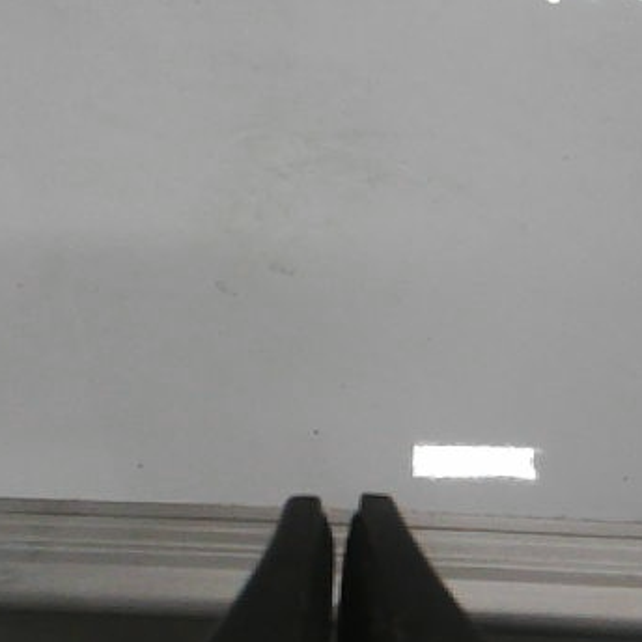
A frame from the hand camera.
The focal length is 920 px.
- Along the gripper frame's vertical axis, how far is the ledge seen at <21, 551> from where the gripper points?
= Down by 0.029 metres.
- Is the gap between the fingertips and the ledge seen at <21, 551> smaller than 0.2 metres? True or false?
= True.
